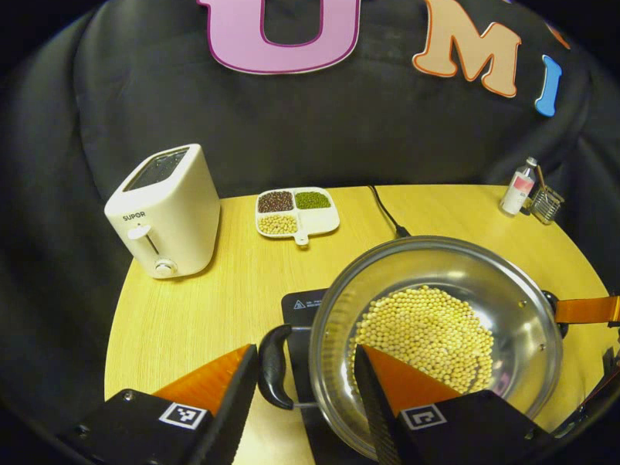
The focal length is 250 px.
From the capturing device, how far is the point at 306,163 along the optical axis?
1.579 feet

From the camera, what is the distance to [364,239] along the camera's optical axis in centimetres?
40.9

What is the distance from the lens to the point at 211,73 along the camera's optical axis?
30.7 cm

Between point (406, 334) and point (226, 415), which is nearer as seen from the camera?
point (226, 415)

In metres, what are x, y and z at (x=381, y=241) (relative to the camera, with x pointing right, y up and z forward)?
(0.120, -0.016, 0.406)

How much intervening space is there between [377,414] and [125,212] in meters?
0.293

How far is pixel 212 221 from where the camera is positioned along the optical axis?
0.368m

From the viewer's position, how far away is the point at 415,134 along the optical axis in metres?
0.459

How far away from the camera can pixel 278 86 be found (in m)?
0.350

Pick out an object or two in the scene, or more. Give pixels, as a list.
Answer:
- induction cooktop (323, 436)

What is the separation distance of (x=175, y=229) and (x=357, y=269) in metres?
0.210

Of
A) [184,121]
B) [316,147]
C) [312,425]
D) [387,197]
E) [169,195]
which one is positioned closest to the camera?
[312,425]

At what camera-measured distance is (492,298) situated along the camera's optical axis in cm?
20.4

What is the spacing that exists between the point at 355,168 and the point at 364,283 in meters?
0.371

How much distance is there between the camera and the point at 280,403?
0.345ft

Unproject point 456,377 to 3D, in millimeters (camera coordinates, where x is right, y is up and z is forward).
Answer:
(139, -150, 162)

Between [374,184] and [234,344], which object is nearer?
[234,344]

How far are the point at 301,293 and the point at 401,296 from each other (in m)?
0.111
